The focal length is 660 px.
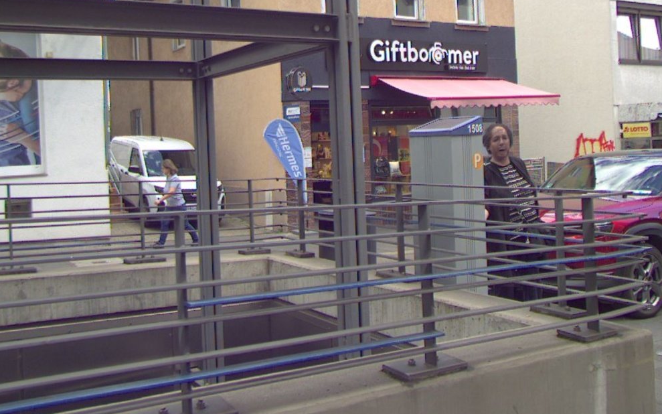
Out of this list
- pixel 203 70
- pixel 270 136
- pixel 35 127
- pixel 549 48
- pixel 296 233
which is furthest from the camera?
pixel 549 48

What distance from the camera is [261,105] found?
14.1 meters

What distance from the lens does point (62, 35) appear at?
35.8 feet

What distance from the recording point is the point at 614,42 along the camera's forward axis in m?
21.2

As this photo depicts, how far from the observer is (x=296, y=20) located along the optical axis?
295 cm

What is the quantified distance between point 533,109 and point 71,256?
680 inches

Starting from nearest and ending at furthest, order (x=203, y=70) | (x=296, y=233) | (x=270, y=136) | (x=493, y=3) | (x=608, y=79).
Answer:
(x=203, y=70) < (x=296, y=233) < (x=270, y=136) < (x=493, y=3) < (x=608, y=79)

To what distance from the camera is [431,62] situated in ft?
52.2

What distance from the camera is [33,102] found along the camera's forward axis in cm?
1084

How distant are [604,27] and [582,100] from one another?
86.6 inches

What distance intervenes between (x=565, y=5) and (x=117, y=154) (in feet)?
47.9

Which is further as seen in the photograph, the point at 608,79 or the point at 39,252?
the point at 608,79

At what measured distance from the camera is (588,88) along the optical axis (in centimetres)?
2088

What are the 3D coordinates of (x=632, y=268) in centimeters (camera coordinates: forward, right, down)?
(651, 278, 54)

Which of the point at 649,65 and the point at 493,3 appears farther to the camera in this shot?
the point at 649,65

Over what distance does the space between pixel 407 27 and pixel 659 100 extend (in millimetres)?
9232

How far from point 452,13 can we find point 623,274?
13785 millimetres

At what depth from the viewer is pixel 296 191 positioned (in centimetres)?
554

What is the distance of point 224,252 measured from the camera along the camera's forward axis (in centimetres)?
1034

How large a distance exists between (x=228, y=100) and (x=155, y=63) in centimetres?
1136

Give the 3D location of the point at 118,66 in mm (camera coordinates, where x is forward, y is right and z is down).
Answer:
(4108, -1385, -871)

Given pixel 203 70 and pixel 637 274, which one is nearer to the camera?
pixel 203 70

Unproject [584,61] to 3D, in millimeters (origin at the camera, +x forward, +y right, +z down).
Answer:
(20900, 7775, -4376)
